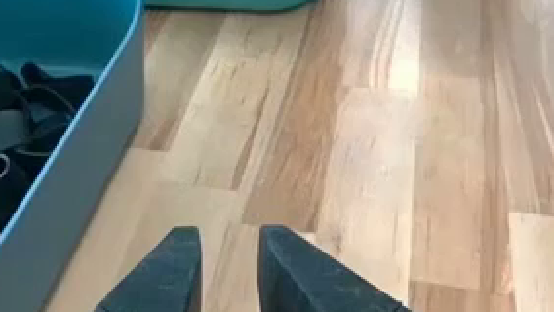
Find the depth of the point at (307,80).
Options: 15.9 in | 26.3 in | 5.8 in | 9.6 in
15.9 in
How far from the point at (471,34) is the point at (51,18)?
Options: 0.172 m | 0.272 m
0.272 m
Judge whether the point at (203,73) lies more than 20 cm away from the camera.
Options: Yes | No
Yes
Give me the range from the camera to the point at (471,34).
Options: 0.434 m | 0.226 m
0.434 m
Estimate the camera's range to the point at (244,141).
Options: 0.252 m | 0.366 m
0.366 m
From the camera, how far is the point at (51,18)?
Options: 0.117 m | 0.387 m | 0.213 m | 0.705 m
0.387 m
